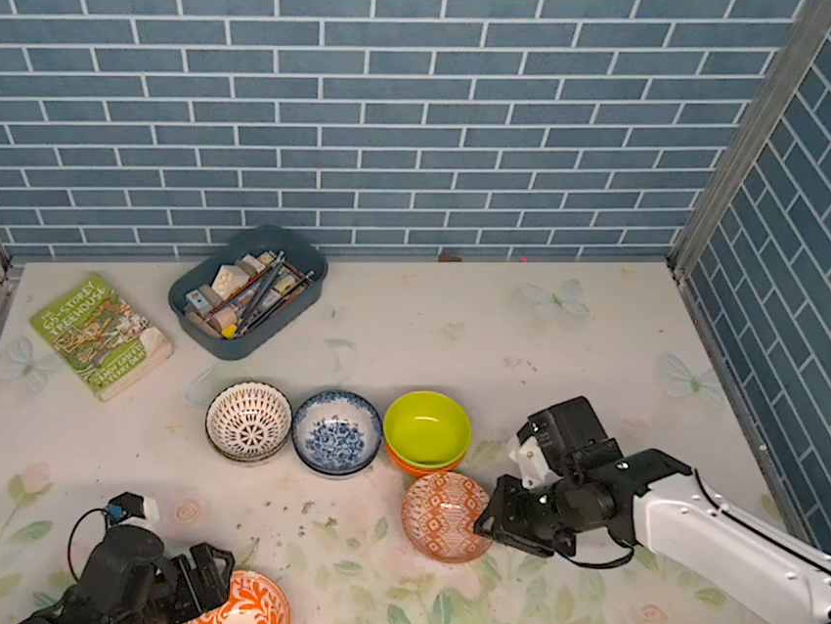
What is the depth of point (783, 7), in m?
0.936
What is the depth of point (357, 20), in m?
0.940
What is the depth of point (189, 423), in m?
1.038
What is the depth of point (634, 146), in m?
1.097
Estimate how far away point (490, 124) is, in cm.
106.6
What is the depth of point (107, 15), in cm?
93.5
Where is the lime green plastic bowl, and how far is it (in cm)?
(426, 430), 98.5 cm
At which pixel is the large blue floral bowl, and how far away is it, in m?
(335, 432), 0.987 m
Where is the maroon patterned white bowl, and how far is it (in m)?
(246, 421), 0.995 m
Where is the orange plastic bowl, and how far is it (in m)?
(409, 467), 0.915 m
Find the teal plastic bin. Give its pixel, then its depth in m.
(263, 288), 1.160 m
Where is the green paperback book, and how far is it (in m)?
(109, 347), 1.077 m
